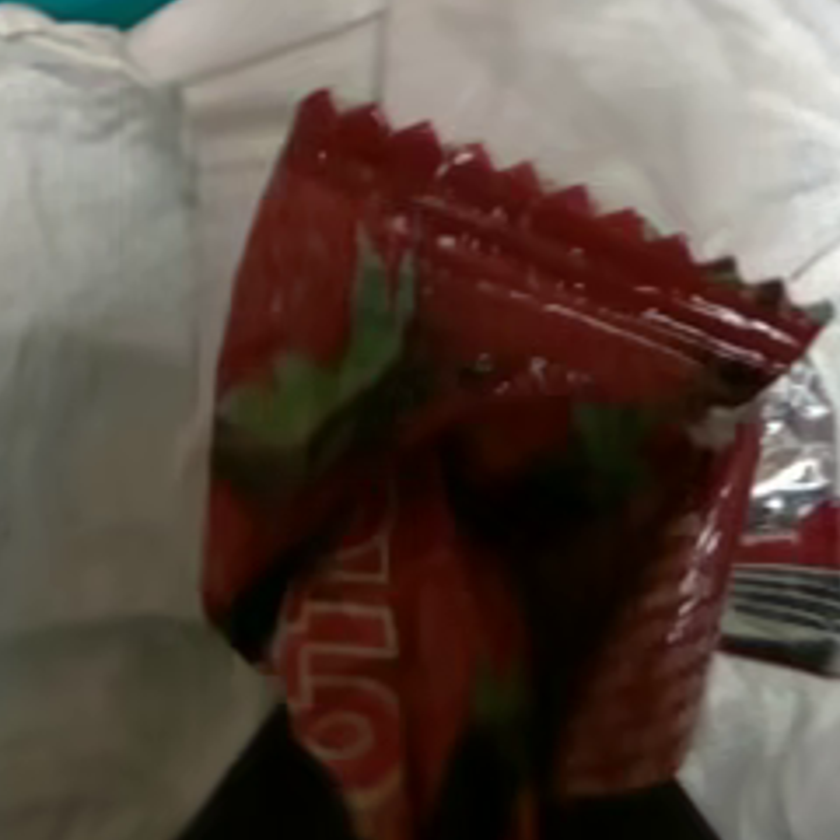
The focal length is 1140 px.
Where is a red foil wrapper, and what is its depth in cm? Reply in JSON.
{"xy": [498, 369], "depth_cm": 7.6}
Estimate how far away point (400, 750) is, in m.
0.071
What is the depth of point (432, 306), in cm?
7.6
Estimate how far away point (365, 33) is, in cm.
10.9
